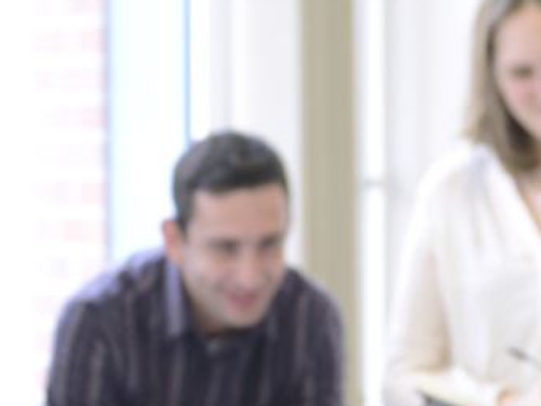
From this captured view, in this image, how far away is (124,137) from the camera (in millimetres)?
4265

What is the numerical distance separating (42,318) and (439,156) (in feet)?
3.52

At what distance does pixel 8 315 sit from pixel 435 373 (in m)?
1.30

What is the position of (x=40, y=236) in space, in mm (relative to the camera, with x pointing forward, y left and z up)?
(4077, 528, -78)

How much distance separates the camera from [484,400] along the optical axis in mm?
2676

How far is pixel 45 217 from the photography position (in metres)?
4.09

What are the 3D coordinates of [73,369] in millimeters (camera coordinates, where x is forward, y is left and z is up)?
(2748, 306, -260)

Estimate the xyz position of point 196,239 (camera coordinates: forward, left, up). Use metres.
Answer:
(2.79, 0.12, -0.06)

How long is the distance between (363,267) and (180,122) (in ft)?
2.01

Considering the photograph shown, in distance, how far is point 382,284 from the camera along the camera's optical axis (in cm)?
452

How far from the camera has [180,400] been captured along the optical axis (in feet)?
9.22

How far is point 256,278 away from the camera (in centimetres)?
278

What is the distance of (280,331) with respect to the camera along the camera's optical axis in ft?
9.43

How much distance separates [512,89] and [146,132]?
1521 mm

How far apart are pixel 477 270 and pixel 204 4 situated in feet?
5.04

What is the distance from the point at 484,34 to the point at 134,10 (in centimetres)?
147

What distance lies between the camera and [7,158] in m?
3.97

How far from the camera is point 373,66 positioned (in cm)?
447
